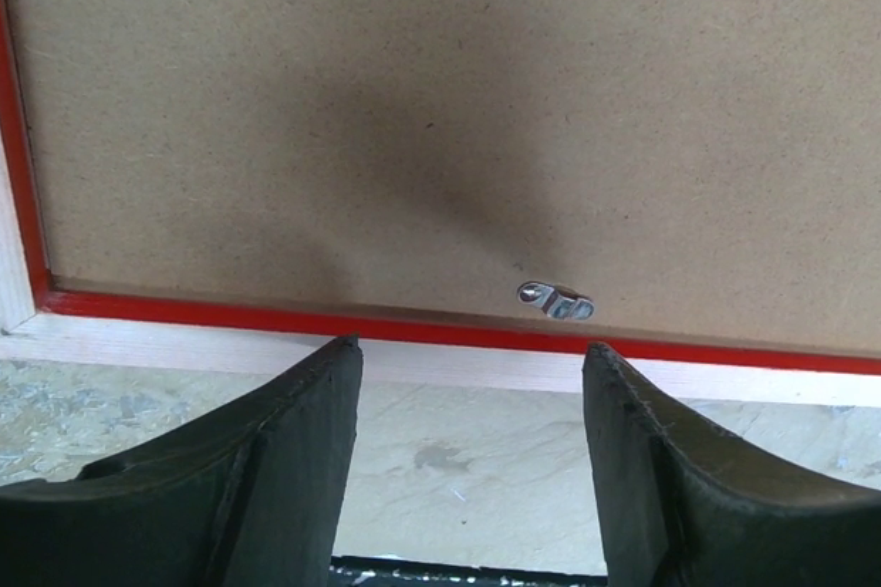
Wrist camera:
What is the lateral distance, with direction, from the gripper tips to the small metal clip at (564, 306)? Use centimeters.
right by 2.4
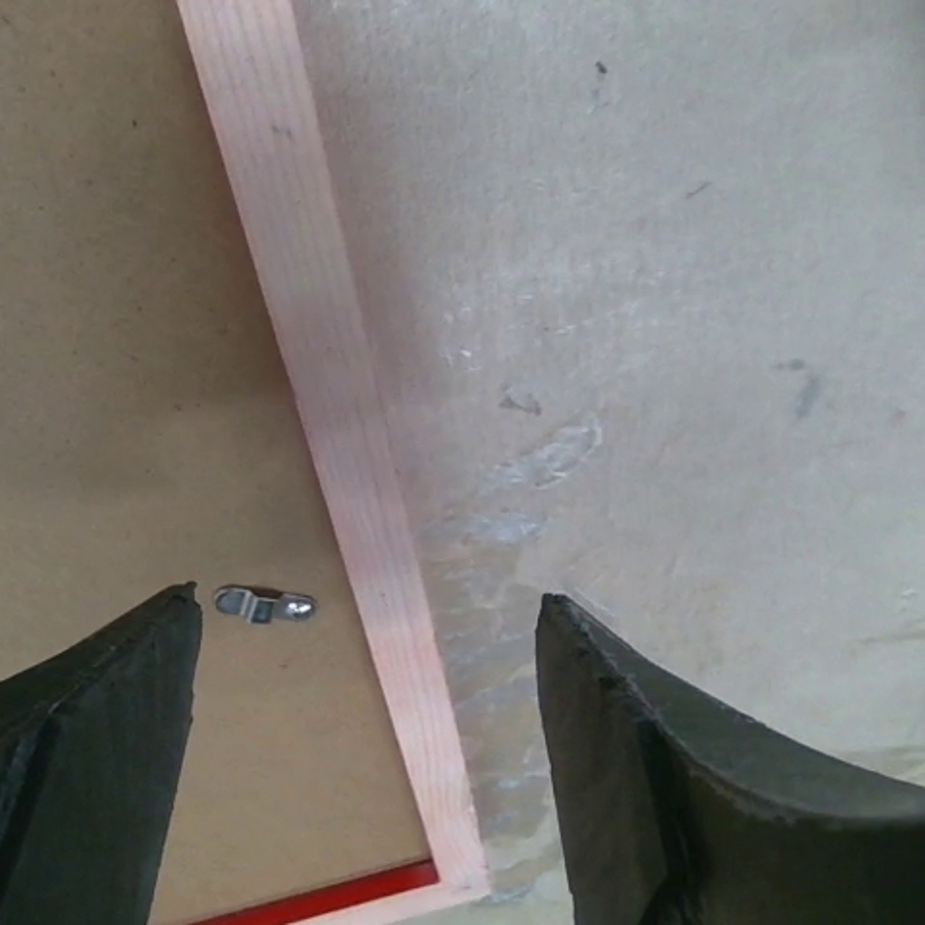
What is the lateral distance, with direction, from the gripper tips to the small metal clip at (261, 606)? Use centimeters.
left by 2.7
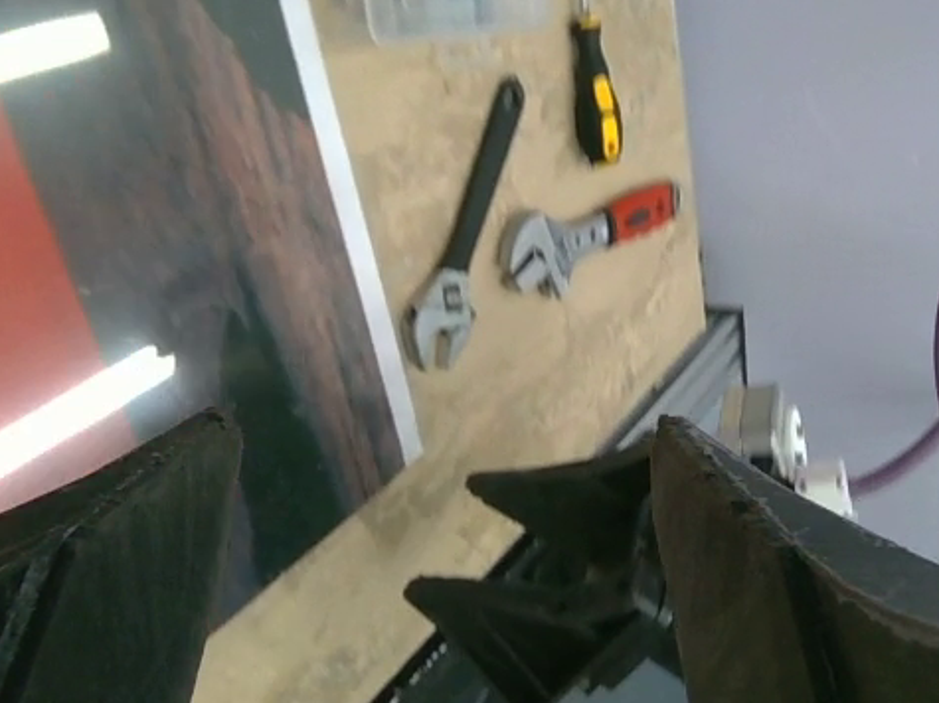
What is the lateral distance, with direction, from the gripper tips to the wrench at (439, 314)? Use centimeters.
left by 2.1
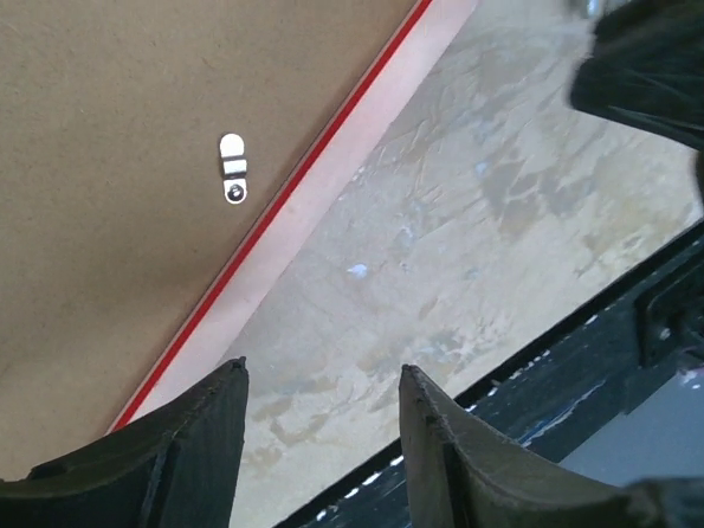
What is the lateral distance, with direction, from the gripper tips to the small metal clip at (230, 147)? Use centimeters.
left by 3.1
